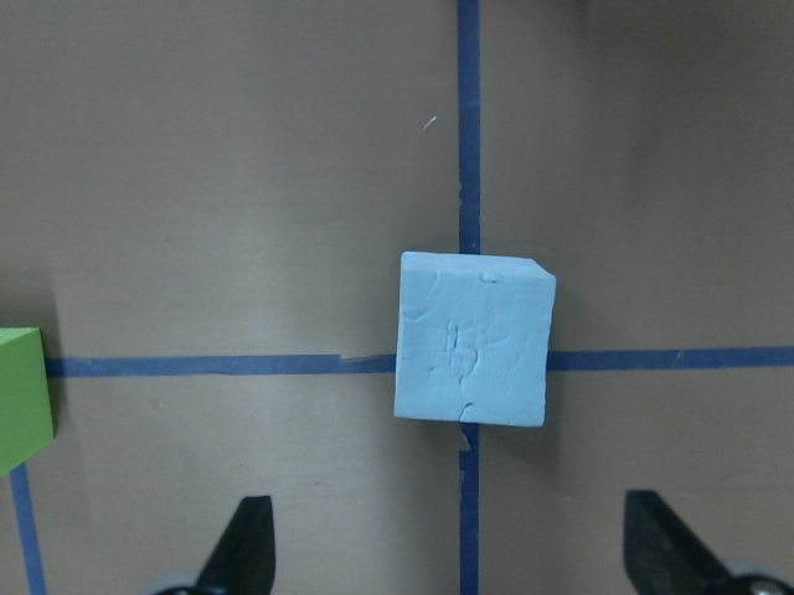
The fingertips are 12.3 cm off the table.
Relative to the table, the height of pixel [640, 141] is 0.0 cm.
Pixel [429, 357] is 6.0 cm above the table.
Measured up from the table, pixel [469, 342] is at 5.9 cm.
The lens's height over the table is 26.9 cm.
